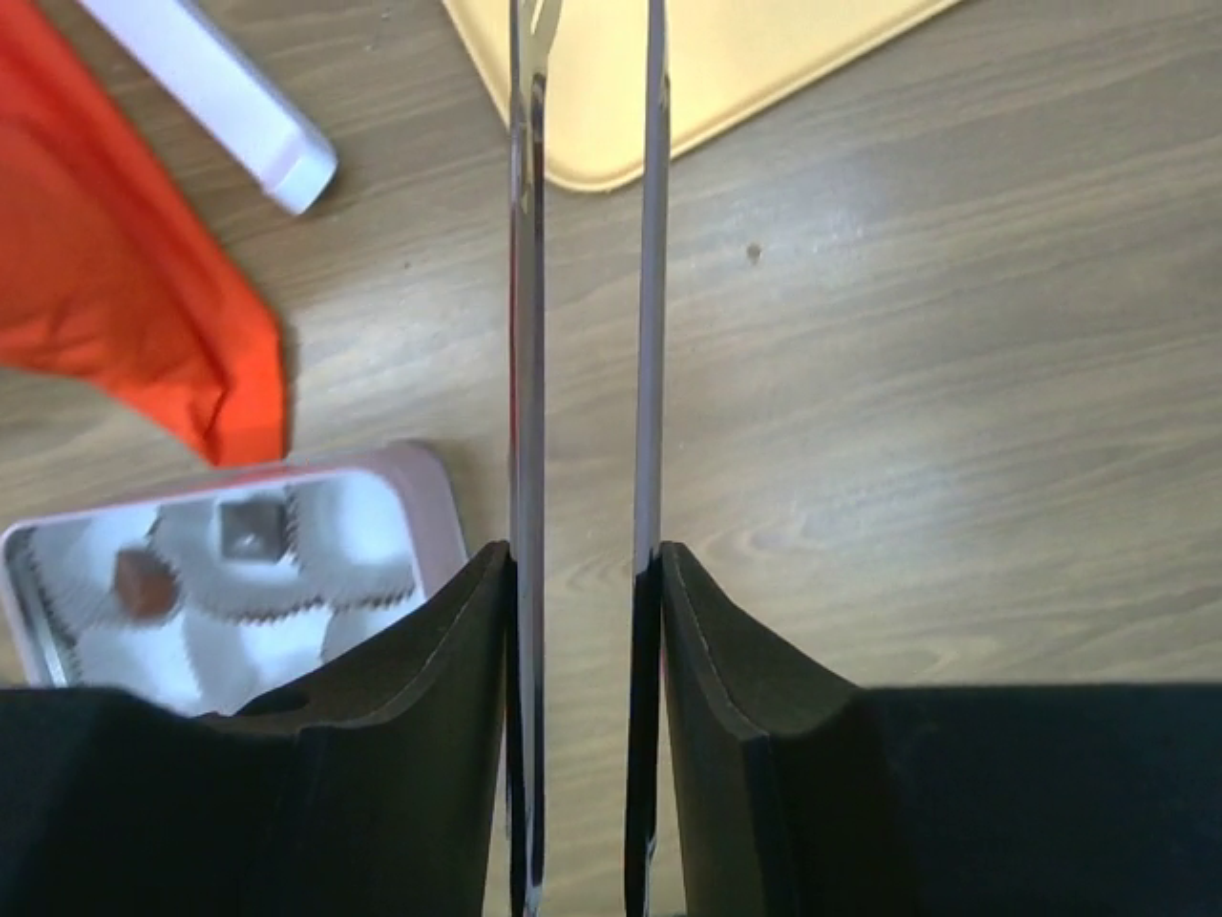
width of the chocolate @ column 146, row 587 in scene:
29 millimeters
